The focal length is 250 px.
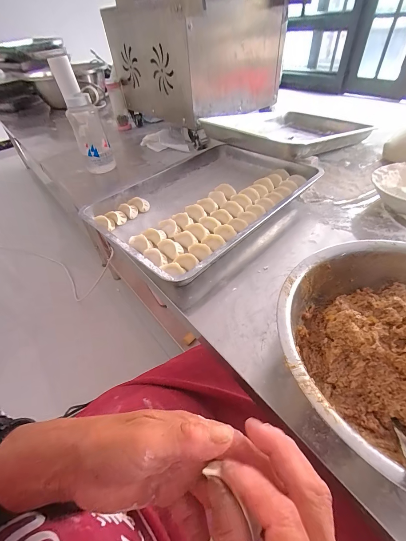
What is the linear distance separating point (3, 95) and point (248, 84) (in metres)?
1.521

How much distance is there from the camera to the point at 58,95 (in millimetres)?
1612

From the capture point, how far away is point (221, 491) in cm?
14.6

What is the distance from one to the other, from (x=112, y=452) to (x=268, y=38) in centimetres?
108.4

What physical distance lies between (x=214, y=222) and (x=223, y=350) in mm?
278

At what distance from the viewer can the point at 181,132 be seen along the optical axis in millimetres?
944

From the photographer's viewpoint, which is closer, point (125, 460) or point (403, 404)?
point (125, 460)

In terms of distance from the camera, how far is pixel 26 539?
0.599 ft

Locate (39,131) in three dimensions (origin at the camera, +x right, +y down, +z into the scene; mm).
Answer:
(-834, -711, 1289)

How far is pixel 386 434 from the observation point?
0.811 feet

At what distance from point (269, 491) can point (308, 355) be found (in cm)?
20.3

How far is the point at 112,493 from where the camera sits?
0.161m

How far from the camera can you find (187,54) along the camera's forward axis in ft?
2.209

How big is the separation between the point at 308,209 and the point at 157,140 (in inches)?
24.69

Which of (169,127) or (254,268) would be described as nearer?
(254,268)

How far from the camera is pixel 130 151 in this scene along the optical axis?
944 mm

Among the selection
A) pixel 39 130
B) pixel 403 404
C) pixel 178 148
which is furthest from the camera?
pixel 39 130

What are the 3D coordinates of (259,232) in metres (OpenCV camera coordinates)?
(0.121, -0.082, 0.541)

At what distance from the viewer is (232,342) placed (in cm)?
35.1

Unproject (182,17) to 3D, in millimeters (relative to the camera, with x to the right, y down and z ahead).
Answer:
(-47, -590, 589)

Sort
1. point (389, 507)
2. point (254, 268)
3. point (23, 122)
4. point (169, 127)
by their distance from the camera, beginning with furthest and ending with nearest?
point (23, 122) > point (169, 127) > point (254, 268) > point (389, 507)

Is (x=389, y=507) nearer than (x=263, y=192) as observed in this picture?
Yes

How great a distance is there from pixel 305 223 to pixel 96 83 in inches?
67.39
